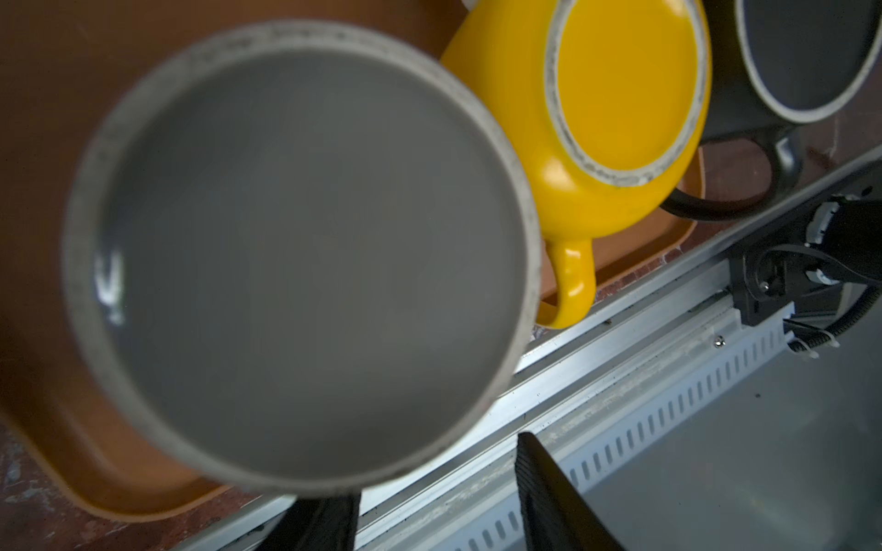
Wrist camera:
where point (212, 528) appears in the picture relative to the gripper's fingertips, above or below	Below
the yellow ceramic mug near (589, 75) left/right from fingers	Right 0.04 m
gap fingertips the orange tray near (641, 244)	0.20 m
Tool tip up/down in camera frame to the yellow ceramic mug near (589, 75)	Up
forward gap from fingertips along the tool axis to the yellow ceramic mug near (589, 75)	0.03 m
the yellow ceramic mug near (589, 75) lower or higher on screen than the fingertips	Higher
